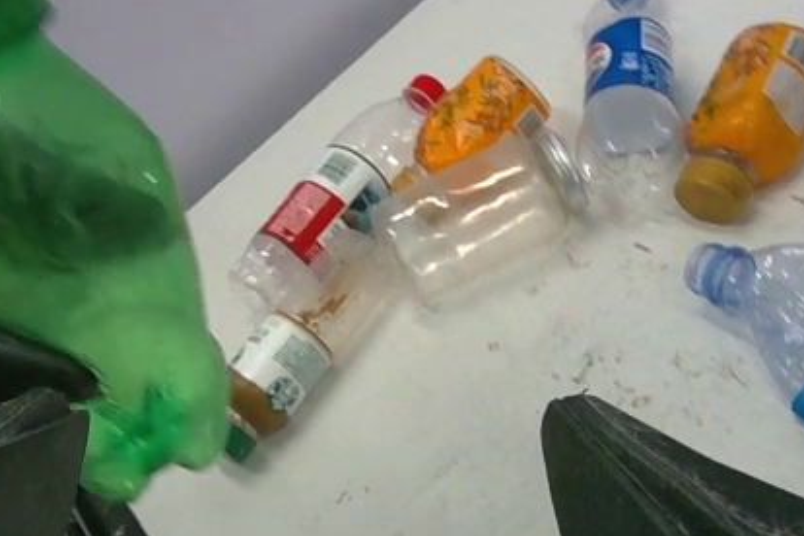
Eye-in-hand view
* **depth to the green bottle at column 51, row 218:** 8 inches
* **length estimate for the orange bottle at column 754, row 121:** 5 inches
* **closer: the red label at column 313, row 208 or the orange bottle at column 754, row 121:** the orange bottle
